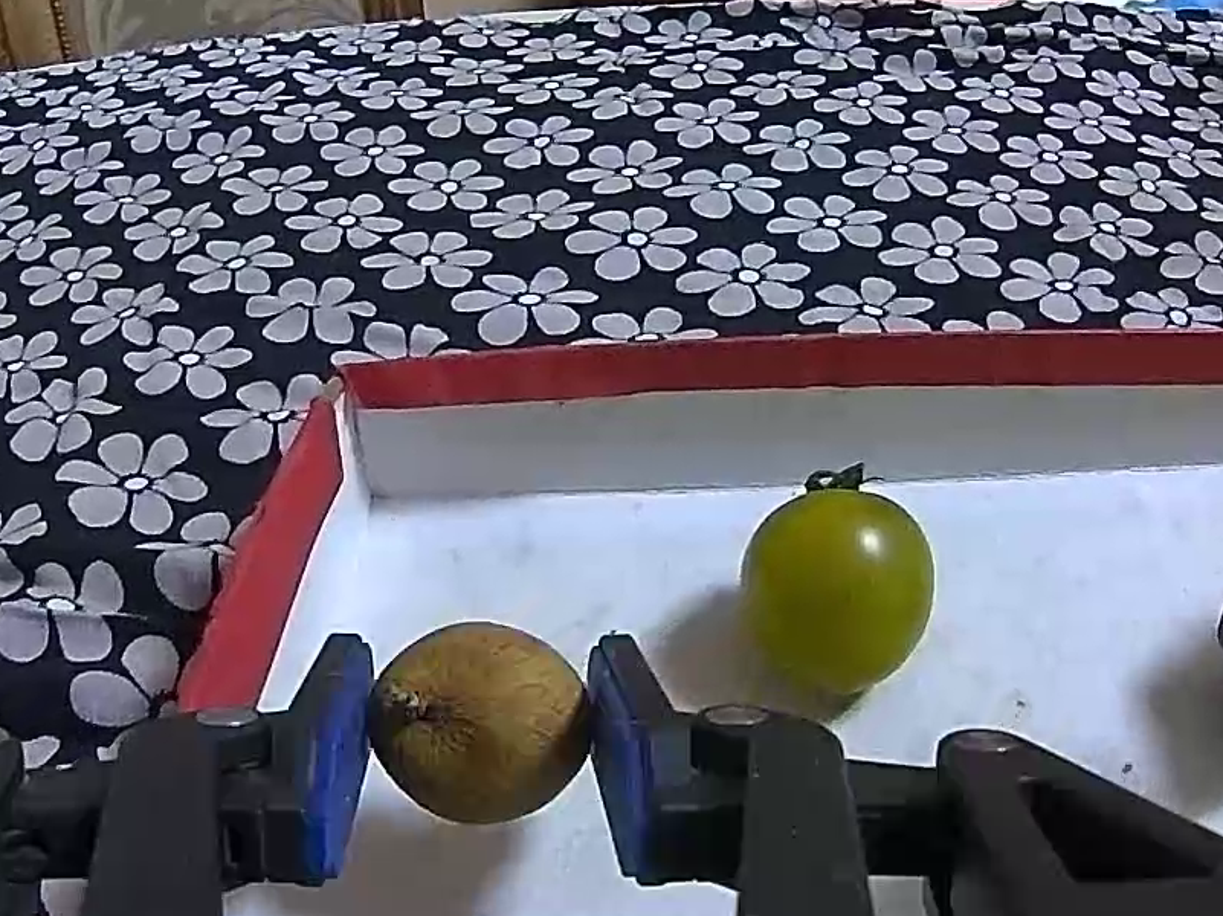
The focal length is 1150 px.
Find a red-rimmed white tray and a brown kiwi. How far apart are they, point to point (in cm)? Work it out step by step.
Red-rimmed white tray: at (1097, 484), depth ≈ 22.4 cm
Brown kiwi: at (477, 719), depth ≈ 13.8 cm
Offset across the image ≈ 13.7 cm
Depth offset = 22.4 - 13.8 = 8.6 cm
Total distance = √(offset across the image² + depth offset²) = √(13.7² + 8.6²) = 16.2 cm
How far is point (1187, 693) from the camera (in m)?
0.178
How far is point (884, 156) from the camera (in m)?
0.375
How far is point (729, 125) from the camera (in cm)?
40.3
